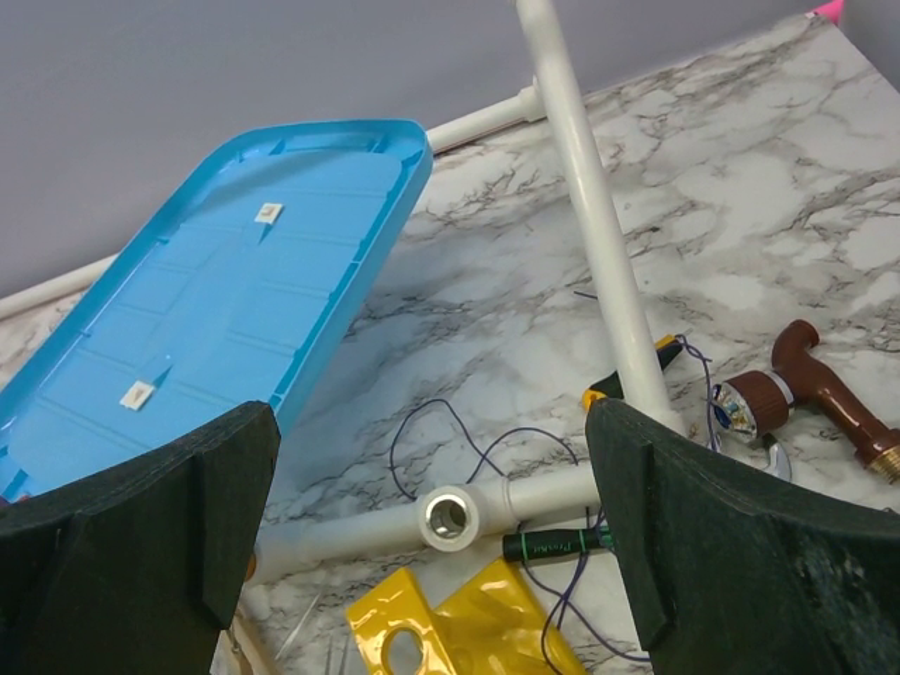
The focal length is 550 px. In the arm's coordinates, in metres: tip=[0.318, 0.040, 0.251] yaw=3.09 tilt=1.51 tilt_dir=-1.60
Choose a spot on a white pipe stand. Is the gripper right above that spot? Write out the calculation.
White pipe stand: pixel (450, 519)
Spot straight below the gripper: (588, 592)
Gap right in the image ≈ -0.068 m
Gap up in the image ≈ 0.038 m
Image right, in the arm's axes = (cos(yaw), sin(yaw)) = (cos(3.09), sin(3.09)) = (-0.999, 0.052)
Image up, in the arm's axes = (-sin(yaw), cos(yaw)) = (-0.052, -0.999)
Move = gap right × image right + gap up × image up = -0.068 × (-0.999, 0.052) + 0.038 × (-0.052, -0.999) = (0.066, -0.041) m
Target = tip + move = (0.318, 0.040) + (0.066, -0.041) = (0.384, -0.001) m
Distance to move = √(0.066² + (-0.041)²) = 0.078 m
Lined up (within 0.02 m)? 0.078 ≥ 0.02, so no
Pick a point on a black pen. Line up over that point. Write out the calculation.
Black pen: pixel (563, 540)
Spot straight below the gripper: (588, 592)
Gap right in the image ≈ -0.008 m
Gap up in the image ≈ 0.028 m
Image right, in the arm's axes = (cos(yaw), sin(yaw)) = (cos(3.09), sin(3.09)) = (-0.999, 0.052)
Image up, in the arm's axes = (-sin(yaw), cos(yaw)) = (-0.052, -0.999)
Move = gap right × image right + gap up × image up = -0.008 × (-0.999, 0.052) + 0.028 × (-0.052, -0.999) = (0.007, -0.028) m
Target = tip + move = (0.318, 0.040) + (0.007, -0.028) = (0.325, 0.012) m
Distance to move = √(0.007² + (-0.028)²) = 0.029 m
Lined up already (within 0.02 m)? 0.029 ≥ 0.02, so no
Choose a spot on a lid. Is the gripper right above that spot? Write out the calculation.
Lid: pixel (213, 311)
Spot straight below the gripper: (588, 592)
Gap right in the image ≈ -0.197 m
Gap up in the image ≈ 0.160 m
Image right, in the arm's axes = (cos(yaw), sin(yaw)) = (cos(3.09), sin(3.09)) = (-0.999, 0.052)
Image up, in the arm's axes = (-sin(yaw), cos(yaw)) = (-0.052, -0.999)
Move = gap right × image right + gap up × image up = -0.197 × (-0.999, 0.052) + 0.160 × (-0.052, -0.999) = (0.188, -0.170) m
Target = tip + move = (0.318, 0.040) + (0.188, -0.170) = (0.506, -0.130) m
Distance to move = √(0.188² + (-0.170)²) = 0.253 m
Lined up (within 0.02 m)? 0.253 ≥ 0.02, so no
